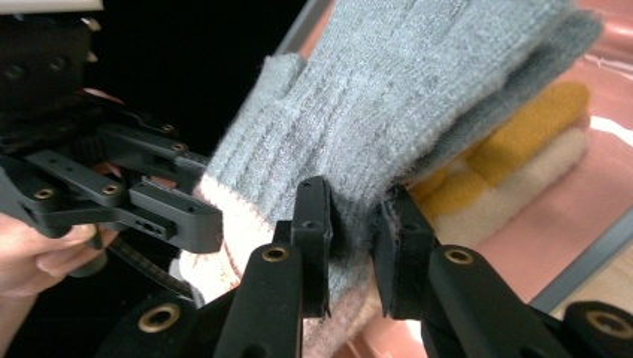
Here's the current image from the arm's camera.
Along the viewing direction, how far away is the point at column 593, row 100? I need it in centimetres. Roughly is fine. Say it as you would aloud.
seventeen centimetres
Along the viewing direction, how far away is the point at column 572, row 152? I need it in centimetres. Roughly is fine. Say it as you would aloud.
fifteen centimetres
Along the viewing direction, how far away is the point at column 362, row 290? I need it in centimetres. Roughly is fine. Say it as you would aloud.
ten centimetres
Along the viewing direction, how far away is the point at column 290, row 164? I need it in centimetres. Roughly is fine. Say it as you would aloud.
twelve centimetres
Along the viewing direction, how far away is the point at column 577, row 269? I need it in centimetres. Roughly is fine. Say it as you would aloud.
fifteen centimetres
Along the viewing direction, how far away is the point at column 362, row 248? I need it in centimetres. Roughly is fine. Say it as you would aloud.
ten centimetres
